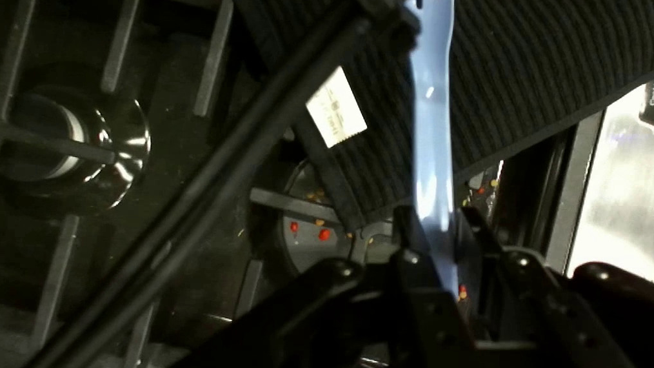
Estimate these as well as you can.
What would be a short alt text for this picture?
Gripper holding a blue utensil above a stovetop
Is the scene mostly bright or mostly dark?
Mostly dark
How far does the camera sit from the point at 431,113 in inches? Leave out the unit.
6.8
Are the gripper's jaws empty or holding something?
Holding something
